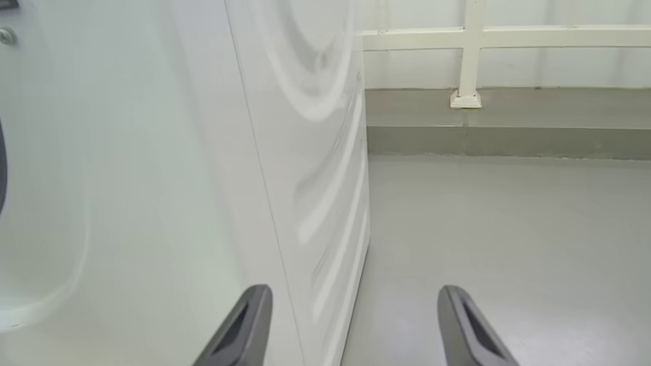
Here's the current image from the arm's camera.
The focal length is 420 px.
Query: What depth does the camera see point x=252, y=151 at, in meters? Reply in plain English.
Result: In camera coordinates, point x=252, y=151 has a depth of 0.232m.
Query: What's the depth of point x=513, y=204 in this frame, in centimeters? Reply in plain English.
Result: Seen from the camera, point x=513, y=204 lies at a depth of 75.6cm.
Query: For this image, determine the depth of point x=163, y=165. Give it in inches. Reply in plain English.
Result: Point x=163, y=165 has a depth from the camera of 7.8in.
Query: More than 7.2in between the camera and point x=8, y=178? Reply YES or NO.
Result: YES
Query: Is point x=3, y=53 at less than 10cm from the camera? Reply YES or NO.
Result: NO
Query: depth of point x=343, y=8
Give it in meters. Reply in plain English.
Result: The depth of point x=343, y=8 is 0.430m.
